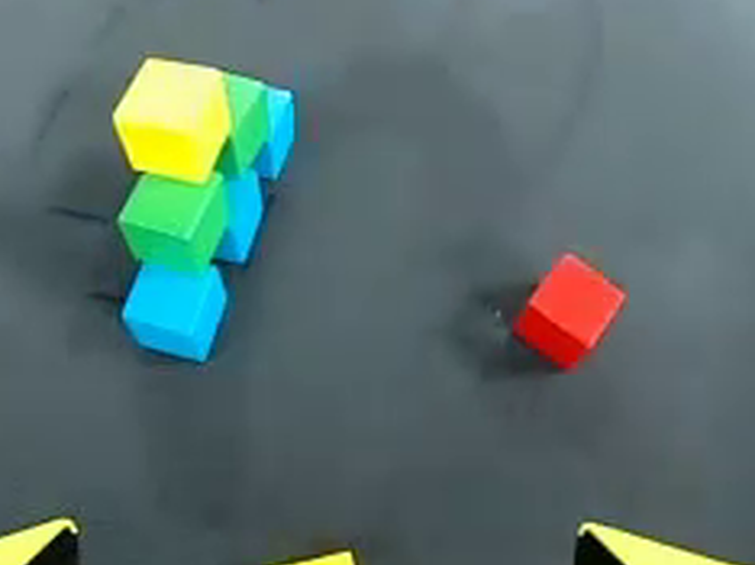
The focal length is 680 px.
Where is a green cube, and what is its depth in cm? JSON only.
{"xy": [175, 221], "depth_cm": 23.6}
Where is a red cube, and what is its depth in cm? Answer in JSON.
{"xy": [575, 301], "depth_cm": 25.5}
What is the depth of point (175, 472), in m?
0.26
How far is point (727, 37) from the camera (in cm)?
36.7
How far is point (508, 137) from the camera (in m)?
0.33
